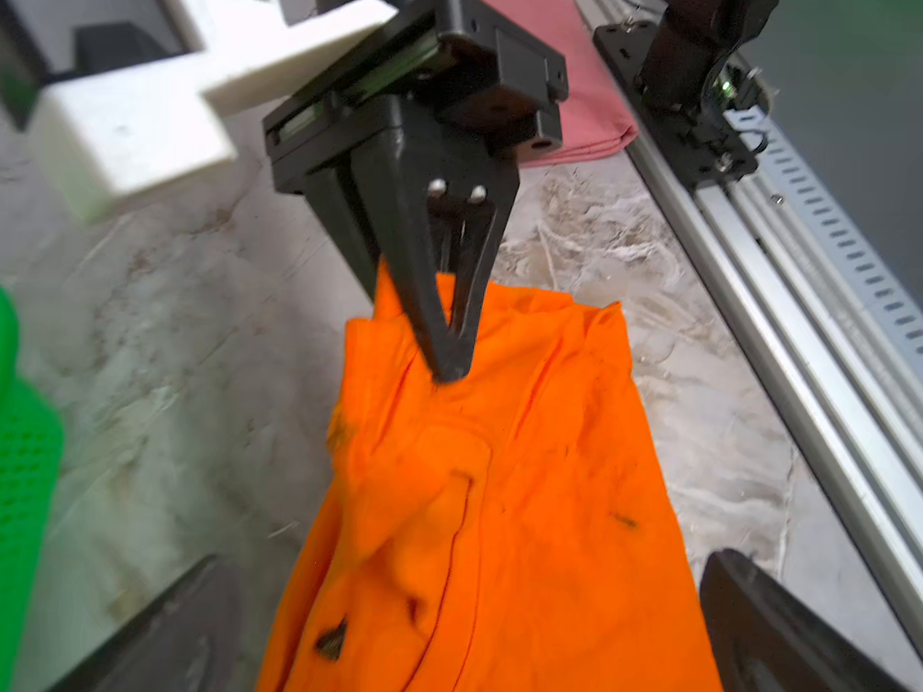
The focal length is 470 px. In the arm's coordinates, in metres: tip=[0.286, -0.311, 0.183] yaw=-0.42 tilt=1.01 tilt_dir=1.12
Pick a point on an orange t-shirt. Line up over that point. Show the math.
Orange t-shirt: at (509, 588)
Spot straight below the gripper: (465, 591)
Offset right in the picture ≈ 0.022 m
Offset up in the picture ≈ 0.000 m
Picture right, in the arm's axes = (cos(yaw), sin(yaw)) = (cos(-0.42), sin(-0.42)) = (0.913, -0.408)
Picture up, in the arm's axes = (-sin(yaw), cos(yaw)) = (0.408, 0.913)
Move = offset right * picture right + offset up * picture up = 0.022 * (0.913, -0.408) + 0.000 * (0.408, 0.913) = (0.020, -0.009) m
Target = tip + move = (0.286, -0.311) + (0.020, -0.009) = (0.306, -0.320) m
Length of the move = sqrt(0.020^2 + (-0.009)^2) = 0.022 m
Lined up already (within 0.02 m)? 0.022 >= 0.02, so no
